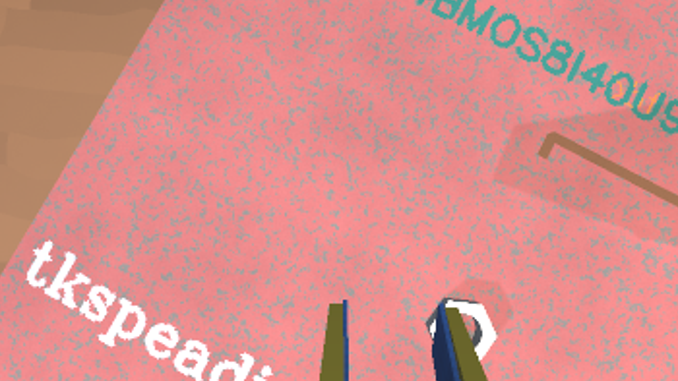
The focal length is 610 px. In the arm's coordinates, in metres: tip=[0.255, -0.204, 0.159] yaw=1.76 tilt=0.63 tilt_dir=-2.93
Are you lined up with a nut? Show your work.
Nut: at (479, 320)
Going straight down, the gripper lands at: (372, 291)
Error right in the image ≈ 0.034 m
Error up in the image ≈ -0.007 m
Image right, in the arm's axes = (cos(yaw), sin(yaw)) = (cos(1.76), sin(1.76)) = (-0.188, 0.982)
Image up, in the arm's axes = (-sin(yaw), cos(yaw)) = (-0.982, -0.188)
Move = error right × image right + error up × image up = 0.034 × (-0.188, 0.982) + (-0.007) × (-0.982, -0.188) = (0.000, 0.035) m
Goal = tip + move = (0.255, -0.204) + (0.000, 0.035) = (0.255, -0.169) m
Distance to move = √(0.000² + 0.035²) = 0.035 m
Lined up (within 0.02 m)? 0.035 ≥ 0.02, so no
